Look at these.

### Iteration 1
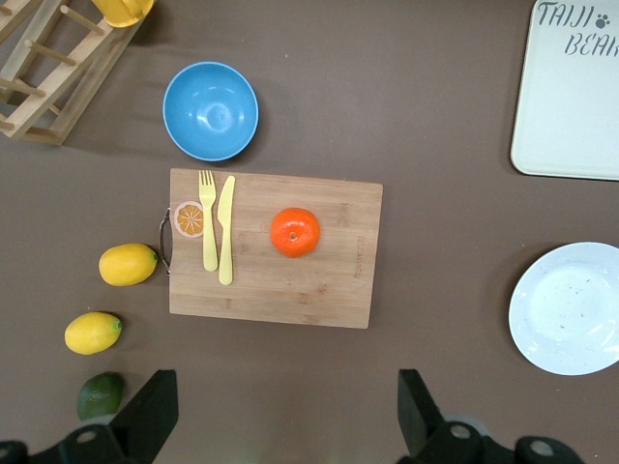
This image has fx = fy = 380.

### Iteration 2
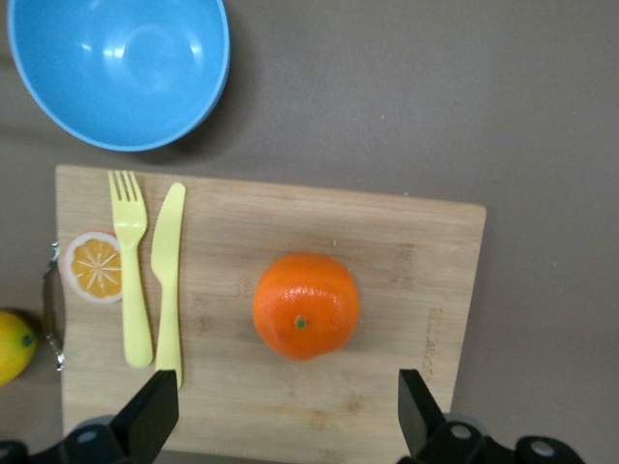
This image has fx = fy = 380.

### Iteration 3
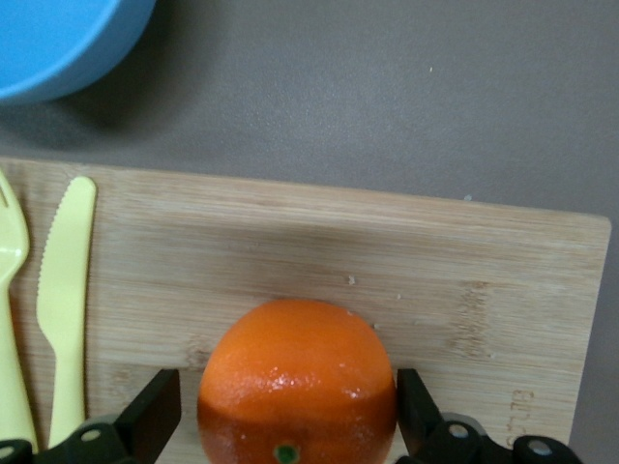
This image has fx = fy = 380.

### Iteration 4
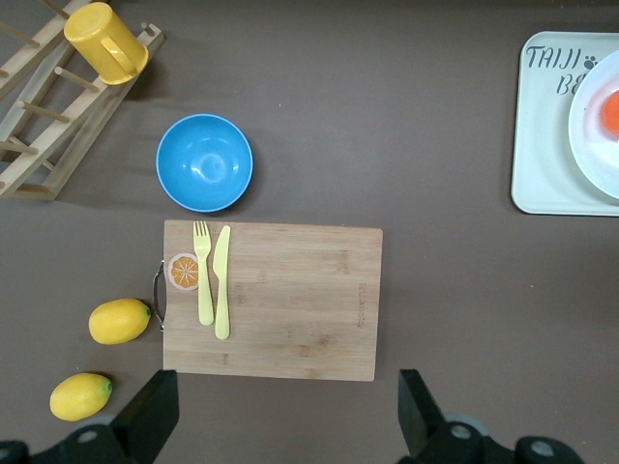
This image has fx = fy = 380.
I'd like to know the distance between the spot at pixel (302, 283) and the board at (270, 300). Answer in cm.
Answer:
Measured point to point, the spot at pixel (302, 283) and the board at (270, 300) are 5.3 cm apart.
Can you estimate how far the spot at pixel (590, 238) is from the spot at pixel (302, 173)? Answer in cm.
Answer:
The actual distance between the spot at pixel (302, 173) and the spot at pixel (590, 238) is close to 45.3 cm.
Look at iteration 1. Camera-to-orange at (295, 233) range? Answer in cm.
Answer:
Seen from the camera, the orange at (295, 233) lies at a depth of 53.6 cm.
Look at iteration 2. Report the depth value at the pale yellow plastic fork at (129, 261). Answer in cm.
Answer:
The pale yellow plastic fork at (129, 261) appears at a camera distance of 28.7 cm.
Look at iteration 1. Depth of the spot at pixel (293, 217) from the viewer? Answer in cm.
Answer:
The estimated depth of the spot at pixel (293, 217) from the camera is 54.0 cm.
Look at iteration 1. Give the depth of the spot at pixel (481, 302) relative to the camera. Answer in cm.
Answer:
The spot at pixel (481, 302) sits 61.9 cm from the camera.
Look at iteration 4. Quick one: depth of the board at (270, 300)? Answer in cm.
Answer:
The photo places the board at (270, 300) at a depth of 57.0 cm.
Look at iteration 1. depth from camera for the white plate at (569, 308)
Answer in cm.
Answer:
The depth of the white plate at (569, 308) is 61.6 cm.
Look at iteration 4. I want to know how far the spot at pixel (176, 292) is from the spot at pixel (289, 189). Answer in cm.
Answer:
Taking depth into account, the spot at pixel (176, 292) and the spot at pixel (289, 189) are 23.4 cm apart.
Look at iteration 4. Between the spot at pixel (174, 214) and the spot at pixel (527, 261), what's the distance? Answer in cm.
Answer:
The distance of the spot at pixel (174, 214) from the spot at pixel (527, 261) is about 54.6 cm.
